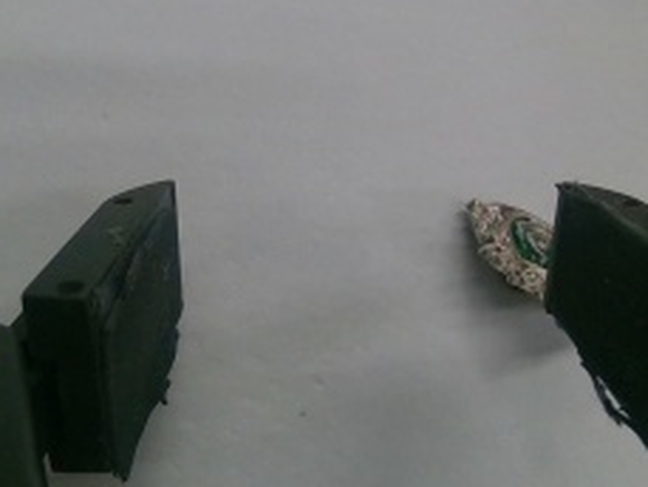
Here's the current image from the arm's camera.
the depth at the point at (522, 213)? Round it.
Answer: The camera is 6 inches from the point at (522, 213).
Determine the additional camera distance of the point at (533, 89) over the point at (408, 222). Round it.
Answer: 2 inches.
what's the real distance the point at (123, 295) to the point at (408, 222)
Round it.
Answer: About 3 inches apart.
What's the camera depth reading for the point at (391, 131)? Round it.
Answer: I'd say 6 inches.
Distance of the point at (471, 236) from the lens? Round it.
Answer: Maybe 6 inches.
